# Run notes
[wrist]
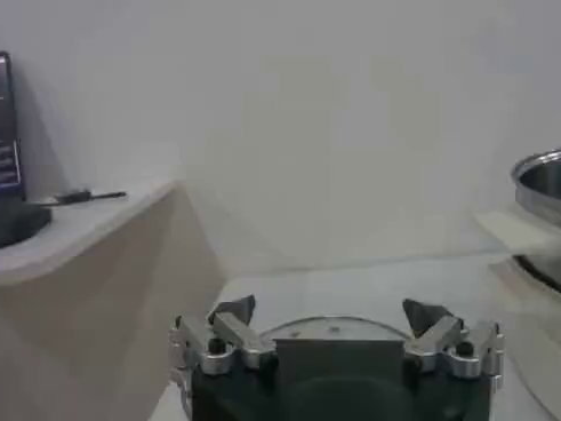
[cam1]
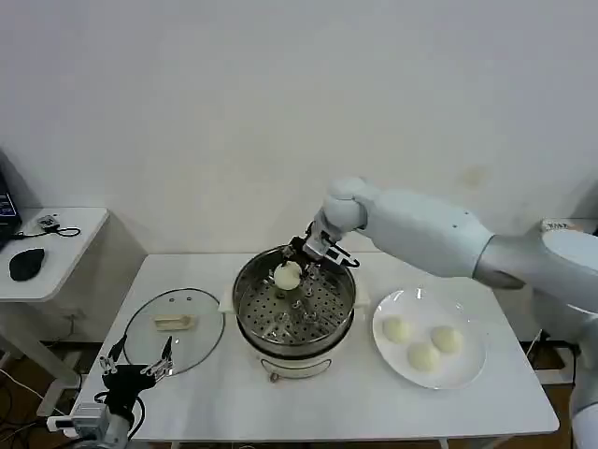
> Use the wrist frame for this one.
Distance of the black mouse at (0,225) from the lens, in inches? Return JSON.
{"answer_in": 18}
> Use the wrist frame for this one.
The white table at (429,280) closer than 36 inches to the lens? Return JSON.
{"answer": true}
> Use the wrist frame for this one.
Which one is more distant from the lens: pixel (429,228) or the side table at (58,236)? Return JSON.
{"answer": "pixel (429,228)"}
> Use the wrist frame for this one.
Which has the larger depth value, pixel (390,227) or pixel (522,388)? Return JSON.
{"answer": "pixel (390,227)"}
